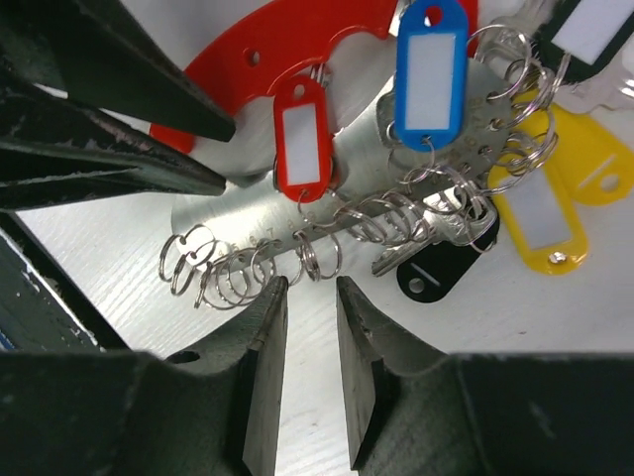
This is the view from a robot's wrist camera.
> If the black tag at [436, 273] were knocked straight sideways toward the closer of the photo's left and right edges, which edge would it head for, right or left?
right
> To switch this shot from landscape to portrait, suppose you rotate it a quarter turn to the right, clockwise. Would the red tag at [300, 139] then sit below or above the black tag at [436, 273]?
above
